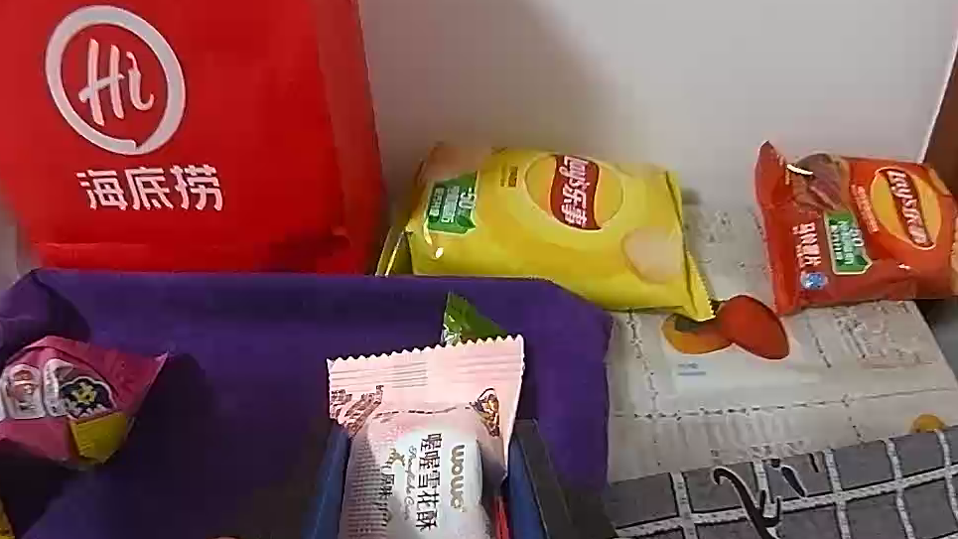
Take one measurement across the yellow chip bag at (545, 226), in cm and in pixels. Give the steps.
True size ≈ 16.4 cm
Edges: (412, 210), (689, 244)
Apparent size = √((689 - 412)² + (244 - 210)²) = 279 px
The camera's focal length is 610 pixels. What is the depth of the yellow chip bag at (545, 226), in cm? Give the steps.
Depth = focal length · true size / apparent size = 610 · 16.4 / 279 = 35.9 cm
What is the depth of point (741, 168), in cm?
40.9
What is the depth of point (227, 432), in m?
0.292
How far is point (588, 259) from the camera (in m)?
0.329
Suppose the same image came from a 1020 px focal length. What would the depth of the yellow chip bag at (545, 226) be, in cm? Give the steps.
Depth = focal length · true size / apparent size = 1020 · 16.4 / 279 = 60.0 cm
